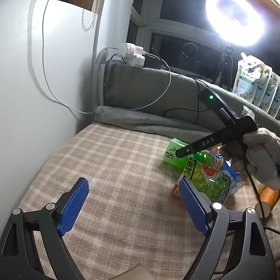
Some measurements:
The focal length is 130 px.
| the grapefruit tea bottle at x=205, y=183 distance to camera | 194 millimeters |
| measured depth of the plaid cloth at x=114, y=172 | 274 millimeters |
| nearest to cam (the power strip at x=132, y=53|the point at x=49, y=227) | the point at x=49, y=227 |
